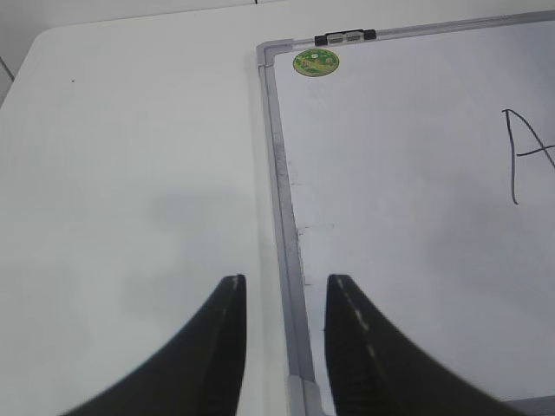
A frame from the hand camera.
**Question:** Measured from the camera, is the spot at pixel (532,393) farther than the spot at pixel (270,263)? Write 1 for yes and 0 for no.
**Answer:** 0

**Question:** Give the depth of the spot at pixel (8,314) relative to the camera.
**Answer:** 33.9cm

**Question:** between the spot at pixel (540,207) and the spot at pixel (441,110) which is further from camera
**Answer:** the spot at pixel (441,110)

